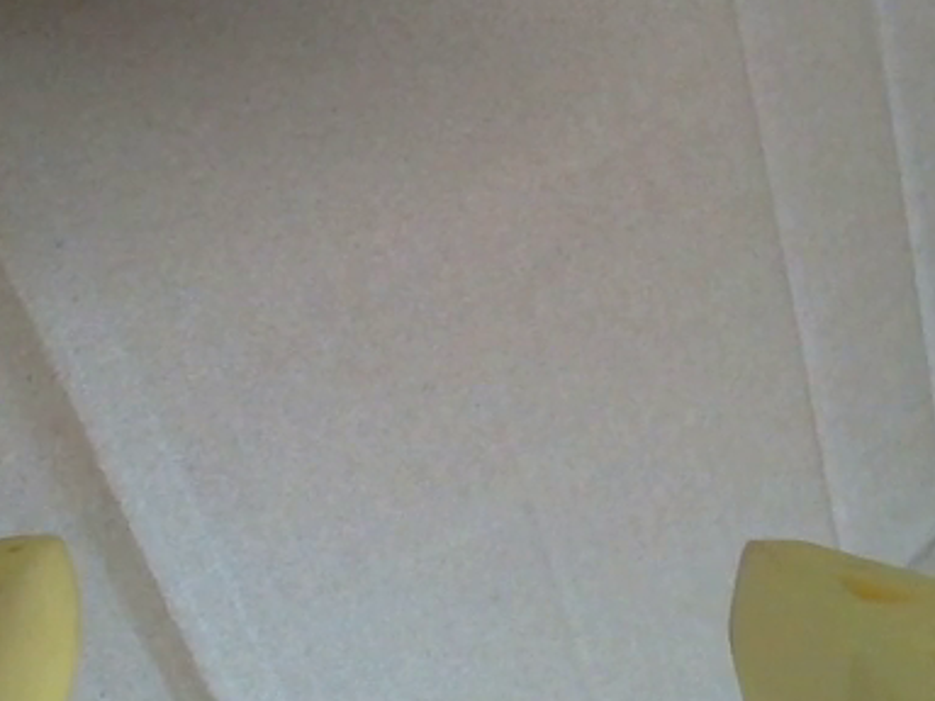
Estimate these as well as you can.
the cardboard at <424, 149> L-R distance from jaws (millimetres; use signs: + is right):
+4
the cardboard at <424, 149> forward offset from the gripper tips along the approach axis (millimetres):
95
